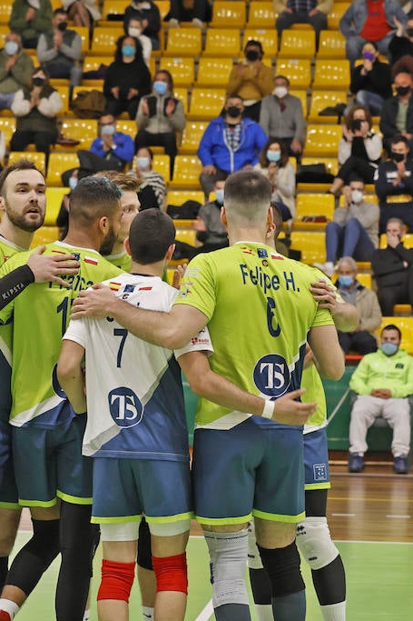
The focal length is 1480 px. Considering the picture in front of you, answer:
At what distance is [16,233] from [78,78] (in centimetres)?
1564

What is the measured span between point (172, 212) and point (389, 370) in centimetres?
448

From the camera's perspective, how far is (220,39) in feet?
74.1

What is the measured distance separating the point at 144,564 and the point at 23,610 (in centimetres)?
201

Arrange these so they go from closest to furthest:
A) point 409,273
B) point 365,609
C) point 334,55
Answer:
1. point 365,609
2. point 409,273
3. point 334,55

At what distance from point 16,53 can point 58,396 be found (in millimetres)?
16017

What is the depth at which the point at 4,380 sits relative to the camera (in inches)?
246

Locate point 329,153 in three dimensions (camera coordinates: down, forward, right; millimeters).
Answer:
(-2132, 20112, 1679)

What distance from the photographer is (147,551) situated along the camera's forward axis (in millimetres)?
6375

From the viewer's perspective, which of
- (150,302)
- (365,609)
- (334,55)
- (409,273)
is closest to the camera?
(150,302)

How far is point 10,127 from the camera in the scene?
68.1 feet

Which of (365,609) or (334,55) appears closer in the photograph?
(365,609)

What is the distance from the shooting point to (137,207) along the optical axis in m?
7.02

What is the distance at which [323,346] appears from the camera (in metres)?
6.15

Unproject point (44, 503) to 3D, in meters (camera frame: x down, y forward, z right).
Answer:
(0.80, 6.24, -0.67)

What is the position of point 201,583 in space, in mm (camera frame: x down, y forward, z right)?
(1655, 9203, -29)

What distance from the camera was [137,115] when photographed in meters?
20.0

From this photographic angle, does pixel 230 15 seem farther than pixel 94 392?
Yes

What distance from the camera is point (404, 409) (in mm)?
15305

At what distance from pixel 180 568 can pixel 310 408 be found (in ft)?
2.66

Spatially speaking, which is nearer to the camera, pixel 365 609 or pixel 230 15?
pixel 365 609

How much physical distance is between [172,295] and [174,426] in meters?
0.52

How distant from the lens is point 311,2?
74.1 feet
